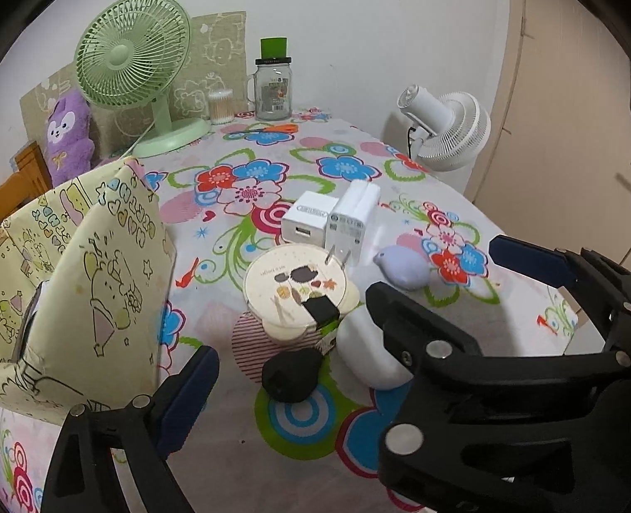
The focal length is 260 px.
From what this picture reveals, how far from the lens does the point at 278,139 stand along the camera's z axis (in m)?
0.389

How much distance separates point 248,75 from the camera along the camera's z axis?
1.626 feet

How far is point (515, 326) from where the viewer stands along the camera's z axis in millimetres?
160

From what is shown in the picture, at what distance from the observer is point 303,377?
0.130 meters

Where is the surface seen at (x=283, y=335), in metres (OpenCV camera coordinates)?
(-0.019, 0.047, 0.147)

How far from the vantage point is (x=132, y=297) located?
114 millimetres

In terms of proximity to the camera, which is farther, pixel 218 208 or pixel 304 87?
pixel 304 87

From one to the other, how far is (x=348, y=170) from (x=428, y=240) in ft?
0.477

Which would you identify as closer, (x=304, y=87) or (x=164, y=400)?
(x=164, y=400)

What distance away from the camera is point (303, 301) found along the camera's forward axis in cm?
16.4

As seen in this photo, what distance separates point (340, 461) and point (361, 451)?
13 mm

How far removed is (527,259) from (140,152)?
1.857 ft

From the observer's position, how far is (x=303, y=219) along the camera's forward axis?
0.652 feet

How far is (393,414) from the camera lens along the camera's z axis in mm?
120

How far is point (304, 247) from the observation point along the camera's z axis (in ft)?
0.652

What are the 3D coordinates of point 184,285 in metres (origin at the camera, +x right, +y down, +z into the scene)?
(-0.102, 0.021, 0.180)

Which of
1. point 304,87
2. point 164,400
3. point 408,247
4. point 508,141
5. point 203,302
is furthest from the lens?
point 508,141

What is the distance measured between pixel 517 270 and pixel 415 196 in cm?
18.2

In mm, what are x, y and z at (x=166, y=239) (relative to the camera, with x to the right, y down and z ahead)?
(-120, -16, 182)

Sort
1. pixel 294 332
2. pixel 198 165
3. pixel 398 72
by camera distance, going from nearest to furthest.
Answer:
1. pixel 294 332
2. pixel 198 165
3. pixel 398 72

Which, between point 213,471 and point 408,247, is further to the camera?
point 408,247

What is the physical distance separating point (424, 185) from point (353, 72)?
1.725 feet

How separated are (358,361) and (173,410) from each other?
0.098 m
